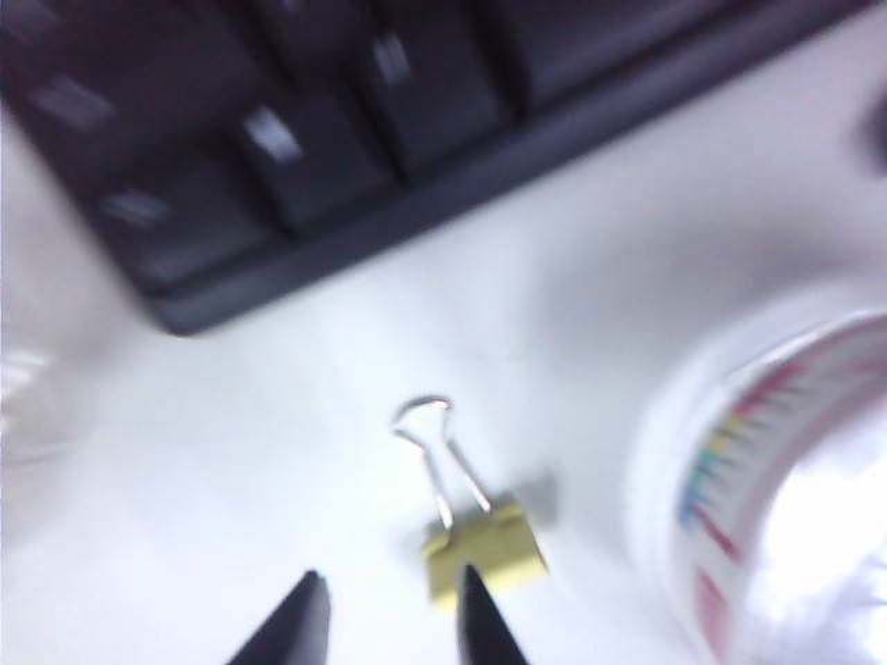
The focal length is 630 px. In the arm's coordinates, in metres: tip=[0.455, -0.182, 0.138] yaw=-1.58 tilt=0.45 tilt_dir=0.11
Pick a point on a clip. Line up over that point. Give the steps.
Clip: pixel (480, 547)
Spot straight below the gripper: (427, 482)
Error right in the image ≈ 0.013 m
Error up in the image ≈ -0.013 m
Image right, in the arm's axes = (cos(yaw), sin(yaw)) = (cos(-1.58), sin(-1.58)) = (-0.009, -1.000)
Image up, in the arm's axes = (-sin(yaw), cos(yaw)) = (1.000, -0.009)
Move = error right × image right + error up × image up = 0.013 × (-0.009, -1.000) + (-0.013) × (1.000, -0.009) = (-0.013, -0.013) m
Goal = tip + move = (0.455, -0.182) + (-0.013, -0.013) = (0.442, -0.195) m
Distance to move = √((-0.013)² + (-0.013)²) = 0.018 m
Lined up before the move (within 0.02 m)? 0.018 < 0.02, so yes
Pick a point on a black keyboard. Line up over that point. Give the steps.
Black keyboard: pixel (347, 125)
Spot straight below the gripper: (427, 482)
Error right in the image ≈ -0.013 m
Error up in the image ≈ 0.073 m
Image right, in the arm's axes = (cos(yaw), sin(yaw)) = (cos(-1.58), sin(-1.58)) = (-0.009, -1.000)
Image up, in the arm's axes = (-sin(yaw), cos(yaw)) = (1.000, -0.009)
Move = error right × image right + error up × image up = -0.013 × (-0.009, -1.000) + 0.073 × (1.000, -0.009) = (0.073, 0.012) m
Goal = tip + move = (0.455, -0.182) + (0.073, 0.012) = (0.528, -0.170) m
Distance to move = √(0.073² + 0.012²) = 0.074 m
Lined up before the move (within 0.02 m)? 0.074 ≥ 0.02, so no
